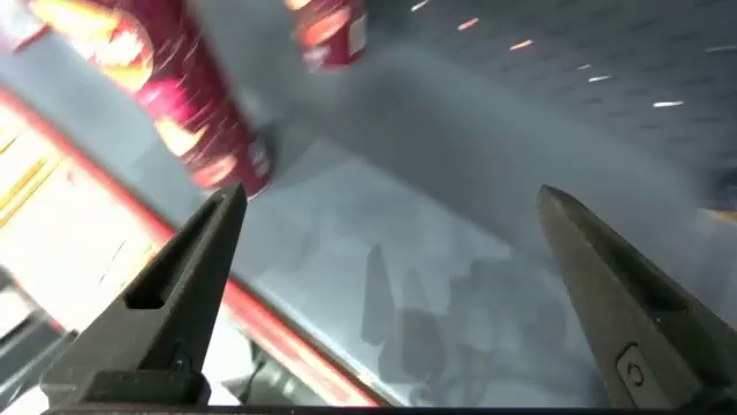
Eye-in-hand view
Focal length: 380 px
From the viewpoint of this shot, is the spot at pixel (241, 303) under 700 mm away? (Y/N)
Y
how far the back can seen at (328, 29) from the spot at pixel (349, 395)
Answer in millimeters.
310 mm
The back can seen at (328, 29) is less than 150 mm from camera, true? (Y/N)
N
